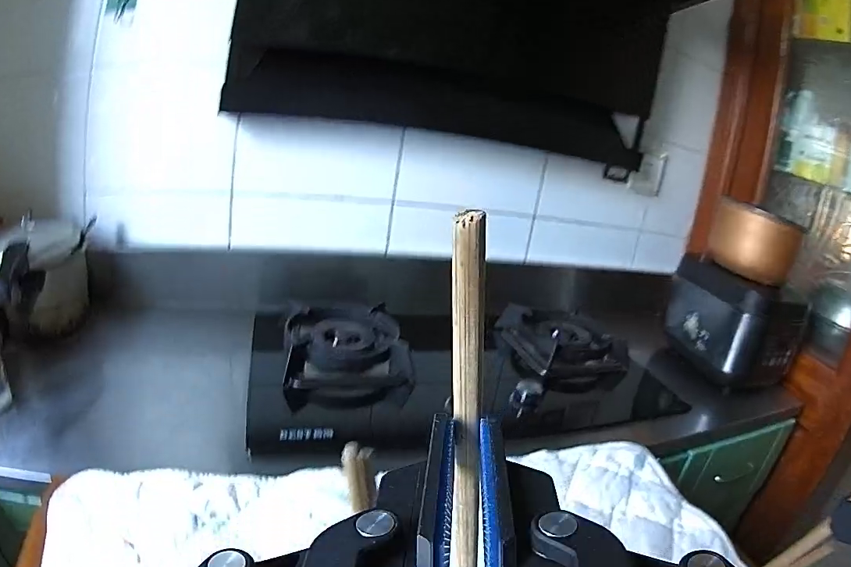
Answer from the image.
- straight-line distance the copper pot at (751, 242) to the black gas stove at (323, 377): 0.841 m
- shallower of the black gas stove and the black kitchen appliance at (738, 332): the black gas stove
